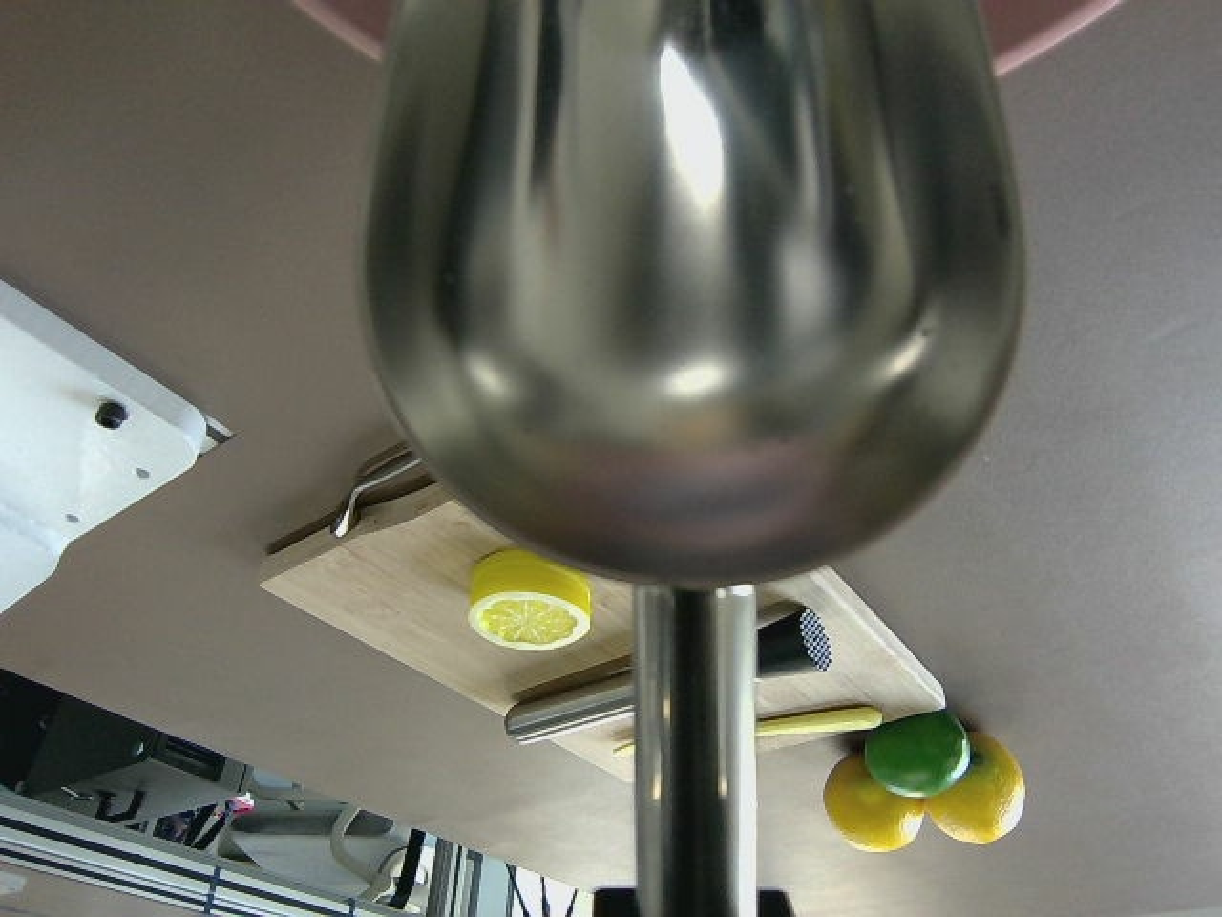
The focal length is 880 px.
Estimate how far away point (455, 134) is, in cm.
10.5
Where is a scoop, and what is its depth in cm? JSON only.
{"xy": [694, 249], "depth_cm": 10.1}
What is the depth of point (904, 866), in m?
0.841
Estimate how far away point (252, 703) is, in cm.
59.2
